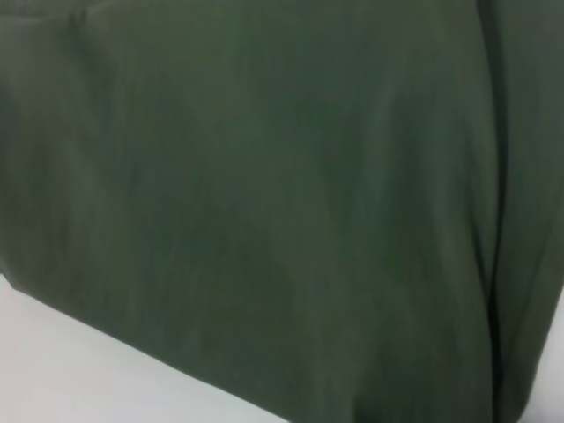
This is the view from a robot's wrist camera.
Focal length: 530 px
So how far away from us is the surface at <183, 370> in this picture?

28.4 cm.

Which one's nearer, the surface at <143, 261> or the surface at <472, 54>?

The surface at <472, 54>.

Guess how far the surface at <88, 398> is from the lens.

31.7 cm.

